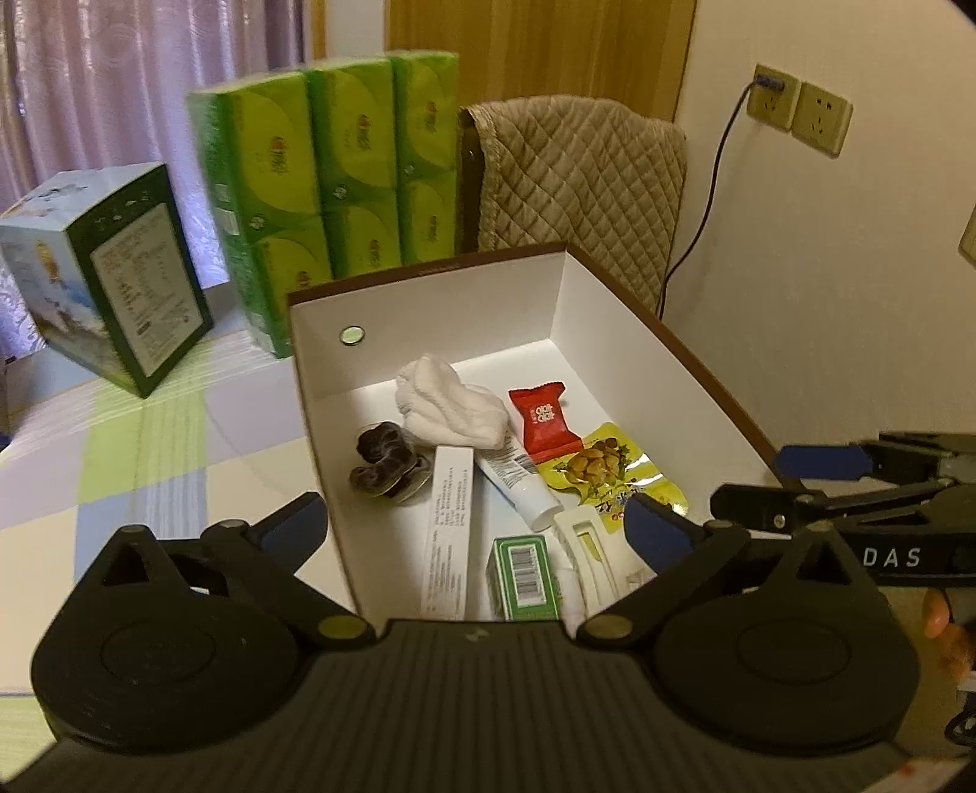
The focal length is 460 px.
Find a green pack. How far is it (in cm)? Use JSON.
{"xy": [425, 78], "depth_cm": 35.5}
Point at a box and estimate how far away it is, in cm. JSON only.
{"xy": [120, 229], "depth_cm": 28.8}
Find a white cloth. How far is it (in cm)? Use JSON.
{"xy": [445, 411], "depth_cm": 32.1}
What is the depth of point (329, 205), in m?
0.372
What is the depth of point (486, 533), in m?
0.317
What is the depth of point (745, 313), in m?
0.672
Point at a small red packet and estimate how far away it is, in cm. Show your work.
Pixel: (547, 438)
Opposite edges: (535, 387), (557, 457)
Apparent span = sqrt((557 - 535)**2 + (457 - 387)**2) = 73 px
Real span ~ 6.2 cm
Distance from the camera = focal length * real span / apparent span = 460 * 6.2 / 73 = 39.1 cm
